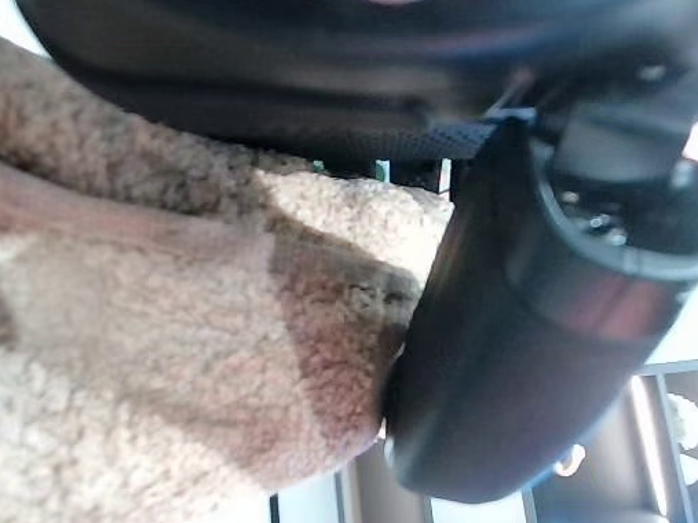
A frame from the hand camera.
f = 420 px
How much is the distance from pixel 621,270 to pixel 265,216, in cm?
5 cm.

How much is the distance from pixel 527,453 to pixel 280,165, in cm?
6 cm.

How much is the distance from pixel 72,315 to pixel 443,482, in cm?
7 cm.

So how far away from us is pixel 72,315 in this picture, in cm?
7 cm.

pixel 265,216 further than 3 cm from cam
Yes.

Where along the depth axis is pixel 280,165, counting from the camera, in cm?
7 cm.

